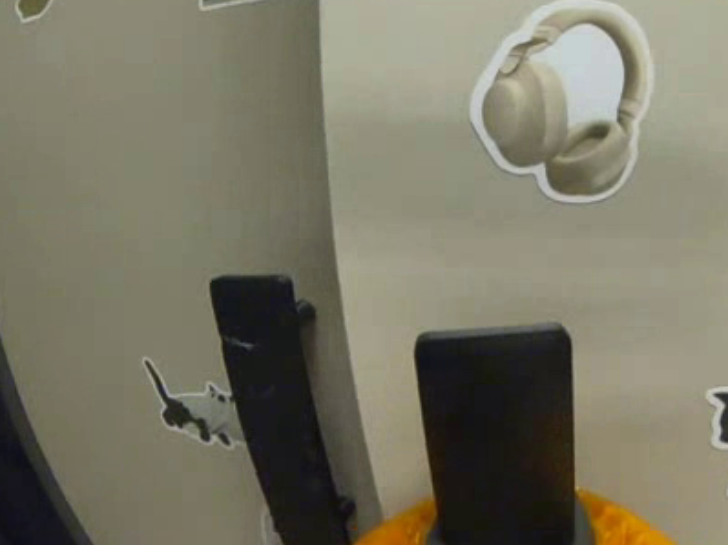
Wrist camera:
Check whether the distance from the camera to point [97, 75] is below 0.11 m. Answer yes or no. no
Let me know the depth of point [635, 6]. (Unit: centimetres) 10.4 cm
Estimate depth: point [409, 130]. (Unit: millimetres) 123 mm
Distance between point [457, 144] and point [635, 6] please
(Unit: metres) 0.053 m
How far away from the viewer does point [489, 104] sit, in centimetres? 11.8 cm
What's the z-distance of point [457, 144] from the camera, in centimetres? 12.2 cm
